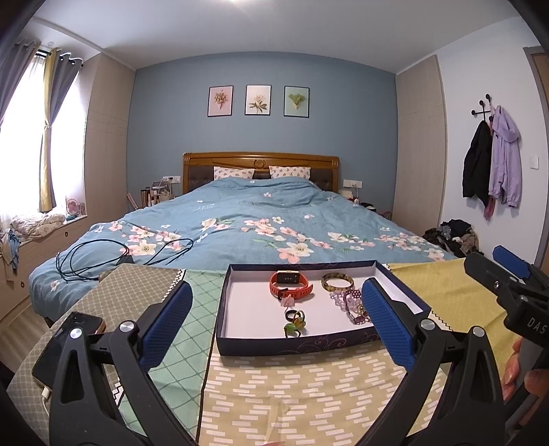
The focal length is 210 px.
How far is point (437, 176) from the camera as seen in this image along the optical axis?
1.661m

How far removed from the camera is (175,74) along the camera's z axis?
6.626 feet

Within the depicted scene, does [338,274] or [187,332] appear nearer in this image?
[187,332]

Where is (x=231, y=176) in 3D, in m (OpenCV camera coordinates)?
(-0.464, -0.457, 2.107)

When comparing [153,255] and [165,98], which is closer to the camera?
[153,255]

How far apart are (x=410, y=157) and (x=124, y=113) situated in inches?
145.20

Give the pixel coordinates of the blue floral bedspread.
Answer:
[275,223]

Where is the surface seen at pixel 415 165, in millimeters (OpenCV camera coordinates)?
(1619, -648, 2024)

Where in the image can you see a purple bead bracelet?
[353, 303]

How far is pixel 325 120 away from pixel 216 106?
4.256 ft

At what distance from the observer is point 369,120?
2.267 metres

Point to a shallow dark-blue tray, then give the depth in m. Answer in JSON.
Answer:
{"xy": [292, 346], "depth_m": 0.207}

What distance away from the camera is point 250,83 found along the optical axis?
212.0cm

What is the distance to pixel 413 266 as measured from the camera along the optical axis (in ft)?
1.363

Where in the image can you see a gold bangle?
(337, 282)

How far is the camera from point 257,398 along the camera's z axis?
14.9 cm

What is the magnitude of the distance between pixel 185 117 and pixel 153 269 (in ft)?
7.935

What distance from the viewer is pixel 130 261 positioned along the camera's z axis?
574mm

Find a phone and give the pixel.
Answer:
[53,354]

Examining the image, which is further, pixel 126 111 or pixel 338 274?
pixel 126 111

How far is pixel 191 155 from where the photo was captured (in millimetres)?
2250

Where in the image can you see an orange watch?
(290, 284)

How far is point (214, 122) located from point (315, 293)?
7.901ft
